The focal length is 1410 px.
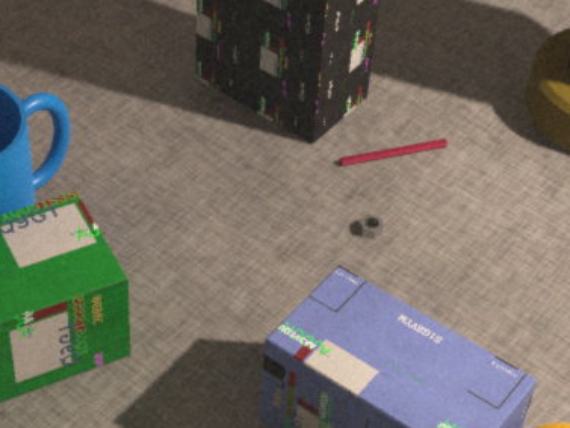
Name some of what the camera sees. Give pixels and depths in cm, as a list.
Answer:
- box (392, 400): 67.2 cm

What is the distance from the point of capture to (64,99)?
2.979 ft

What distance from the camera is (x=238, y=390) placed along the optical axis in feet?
2.480

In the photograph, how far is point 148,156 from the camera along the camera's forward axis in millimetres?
876

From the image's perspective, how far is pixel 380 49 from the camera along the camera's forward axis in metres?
0.959

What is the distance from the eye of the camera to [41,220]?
745 millimetres
